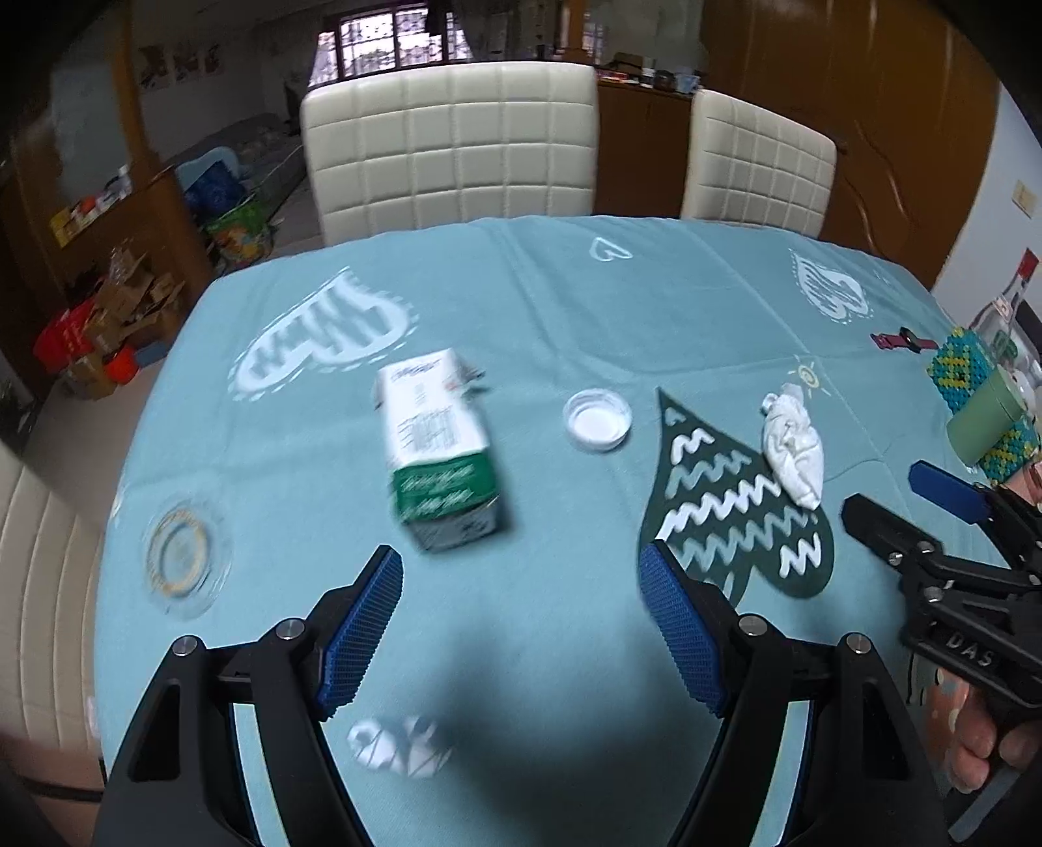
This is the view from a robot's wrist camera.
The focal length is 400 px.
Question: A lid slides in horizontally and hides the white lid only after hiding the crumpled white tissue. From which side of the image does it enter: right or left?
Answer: right

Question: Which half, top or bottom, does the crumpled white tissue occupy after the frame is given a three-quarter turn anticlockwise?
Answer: bottom

